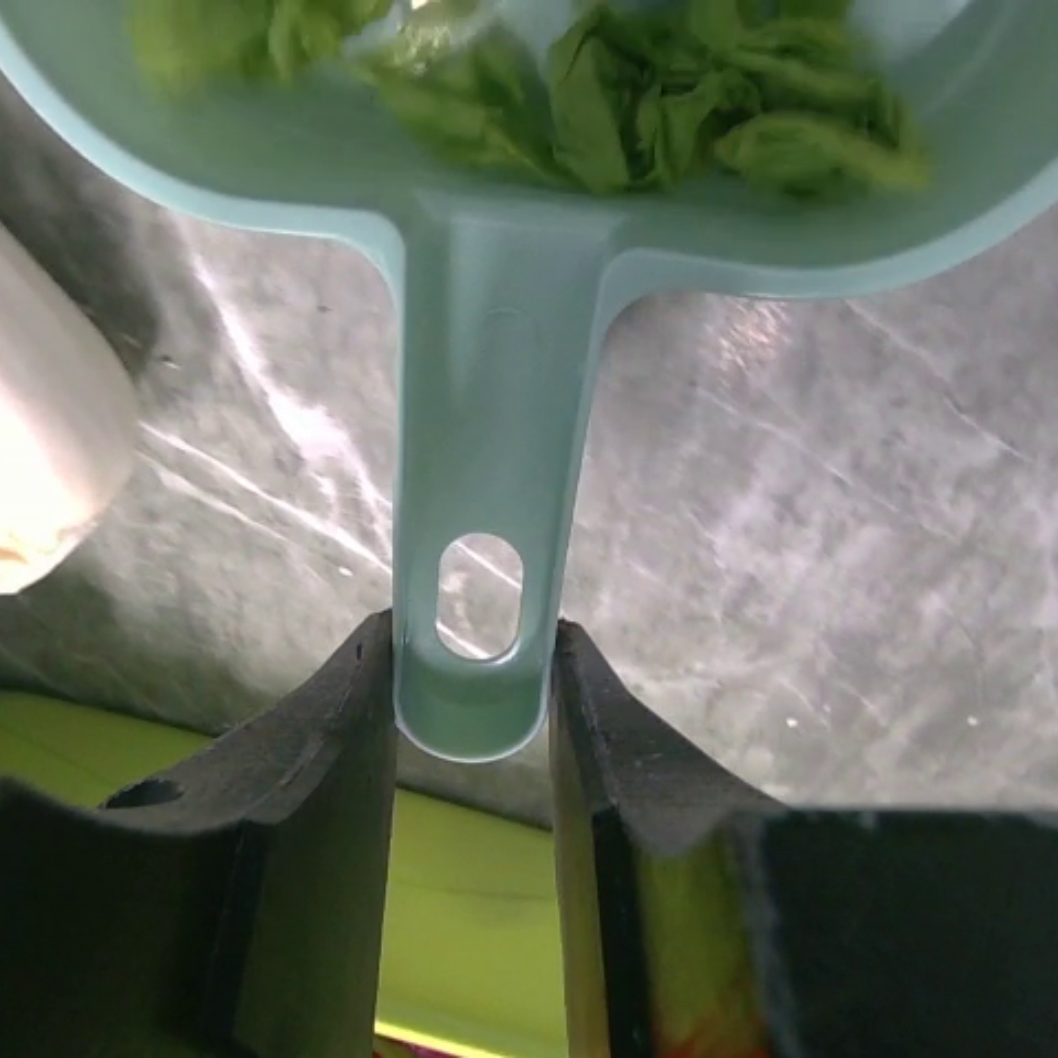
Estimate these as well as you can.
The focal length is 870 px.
Query: Guess how far the dustpan is from the lens. A rough figure will do. Don't use digits.
Result: one hundred seven millimetres
Query: Teleop here, how wide is the handle at (503, 336) so I can set the jaws? A rough figure will do. Don't use digits.
Result: twenty-four millimetres
Query: Measure the straight-line distance from the handle at (503, 336) to the dustpan at (512, 276). A rough figure will do. Don't use digits.
Result: eight millimetres
